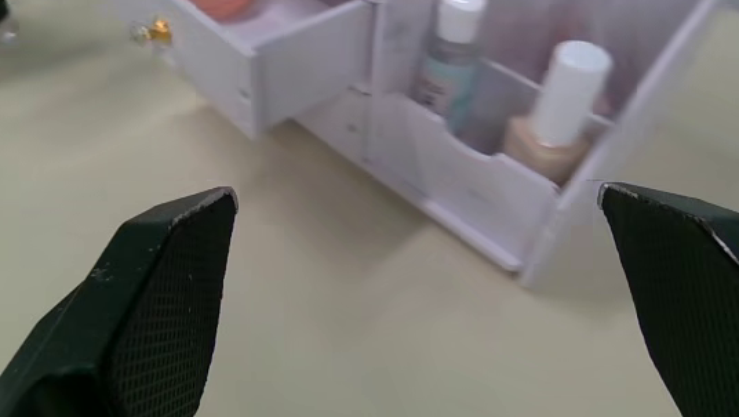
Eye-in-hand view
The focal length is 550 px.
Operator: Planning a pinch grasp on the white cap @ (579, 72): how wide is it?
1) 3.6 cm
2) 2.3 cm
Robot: 2
